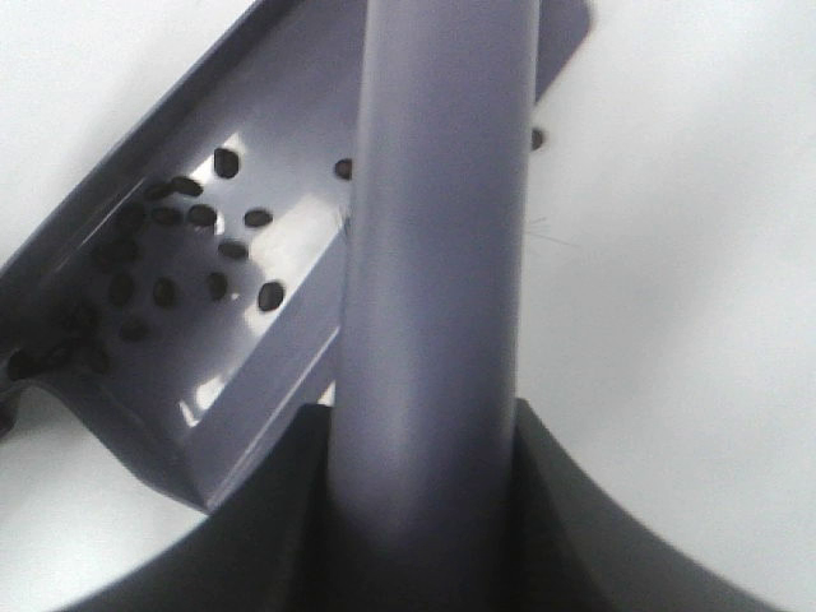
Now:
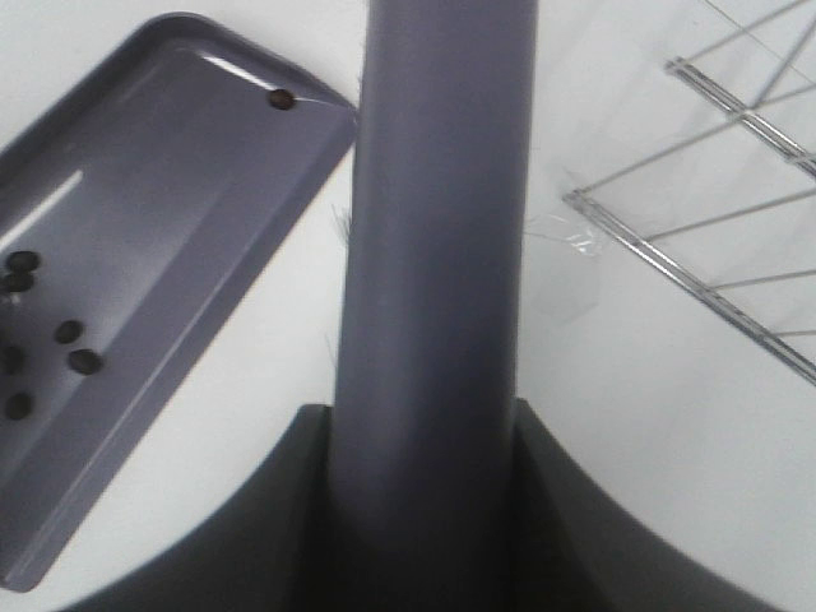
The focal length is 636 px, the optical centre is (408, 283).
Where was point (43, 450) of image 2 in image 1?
[245, 383]
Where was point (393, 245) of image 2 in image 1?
moved
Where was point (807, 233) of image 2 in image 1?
out of view
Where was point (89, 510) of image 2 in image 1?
hidden
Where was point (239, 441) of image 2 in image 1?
hidden
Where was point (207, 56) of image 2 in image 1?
out of view
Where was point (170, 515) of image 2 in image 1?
hidden
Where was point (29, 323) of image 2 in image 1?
[232, 254]
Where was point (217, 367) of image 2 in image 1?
hidden
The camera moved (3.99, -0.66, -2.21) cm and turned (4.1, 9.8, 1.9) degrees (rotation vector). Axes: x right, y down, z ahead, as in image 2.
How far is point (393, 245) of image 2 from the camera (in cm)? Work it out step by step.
In image 1: it moved, so can't triangulate
Depth ~ 10.6 cm
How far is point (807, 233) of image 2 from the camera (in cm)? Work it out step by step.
In image 1: out of view, so can't triangulate
Depth ~ 31.9 cm
